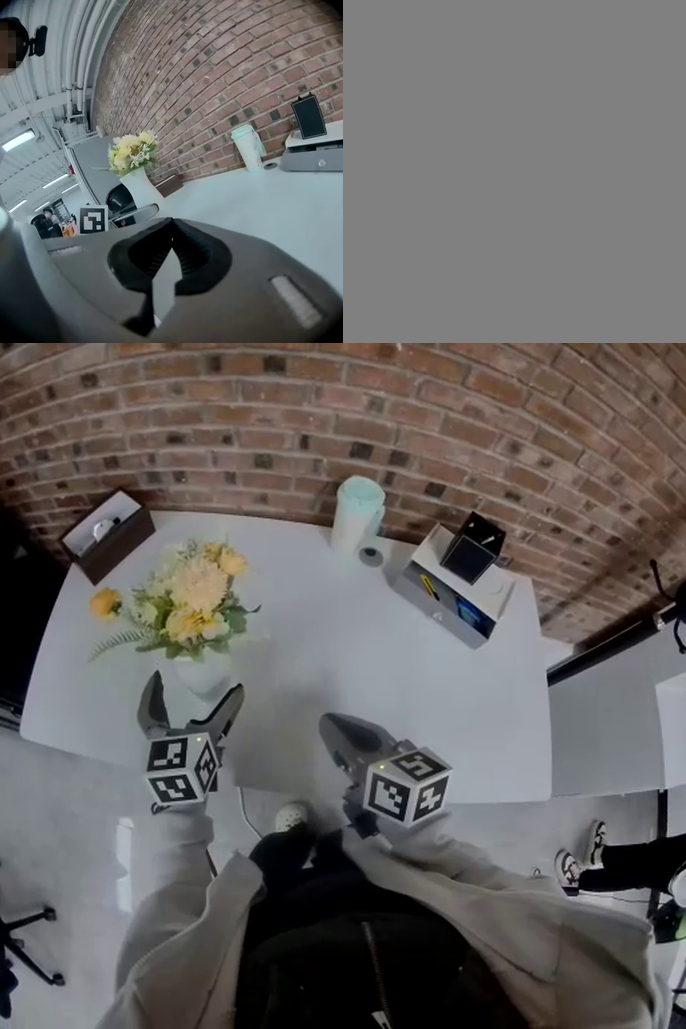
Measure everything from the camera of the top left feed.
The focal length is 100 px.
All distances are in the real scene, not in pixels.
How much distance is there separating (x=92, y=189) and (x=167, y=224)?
930mm

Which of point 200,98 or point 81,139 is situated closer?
point 200,98

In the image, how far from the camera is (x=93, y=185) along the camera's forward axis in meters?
0.745

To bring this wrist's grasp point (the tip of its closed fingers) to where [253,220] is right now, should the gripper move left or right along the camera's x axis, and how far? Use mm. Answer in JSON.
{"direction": "right", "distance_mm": 212}

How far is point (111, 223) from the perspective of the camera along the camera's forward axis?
0.610 ft

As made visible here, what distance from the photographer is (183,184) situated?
2.485 feet

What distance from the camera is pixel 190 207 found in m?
0.426

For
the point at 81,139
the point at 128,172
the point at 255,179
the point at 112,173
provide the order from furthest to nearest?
the point at 81,139
the point at 112,173
the point at 255,179
the point at 128,172

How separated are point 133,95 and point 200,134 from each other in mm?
675

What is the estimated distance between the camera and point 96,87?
3.468 ft

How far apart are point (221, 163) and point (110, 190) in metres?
0.893

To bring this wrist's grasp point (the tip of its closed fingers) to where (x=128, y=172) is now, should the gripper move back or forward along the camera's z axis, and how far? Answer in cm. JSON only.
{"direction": "forward", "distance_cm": 15.2}

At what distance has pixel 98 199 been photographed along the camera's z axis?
29.24 inches

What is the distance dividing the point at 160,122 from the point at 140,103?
0.901 feet

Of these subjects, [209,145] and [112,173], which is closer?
[209,145]

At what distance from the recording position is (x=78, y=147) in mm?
715

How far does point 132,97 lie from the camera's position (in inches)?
28.75

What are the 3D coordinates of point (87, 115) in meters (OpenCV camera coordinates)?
(-1.861, -1.237, 1.675)

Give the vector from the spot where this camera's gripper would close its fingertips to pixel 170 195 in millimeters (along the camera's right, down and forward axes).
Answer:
(2, 116, 575)

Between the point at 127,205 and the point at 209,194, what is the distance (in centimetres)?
74.0

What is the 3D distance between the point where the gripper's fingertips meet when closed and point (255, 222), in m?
0.237

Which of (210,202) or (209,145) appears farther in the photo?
(209,145)

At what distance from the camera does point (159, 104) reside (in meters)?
0.615

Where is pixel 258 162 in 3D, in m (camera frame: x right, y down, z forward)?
(0.357, -0.036, 0.339)

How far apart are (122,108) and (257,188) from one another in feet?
4.026

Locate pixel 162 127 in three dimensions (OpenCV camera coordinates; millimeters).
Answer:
(-65, -318, 695)

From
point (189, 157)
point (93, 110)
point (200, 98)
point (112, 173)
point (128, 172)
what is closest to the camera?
point (128, 172)
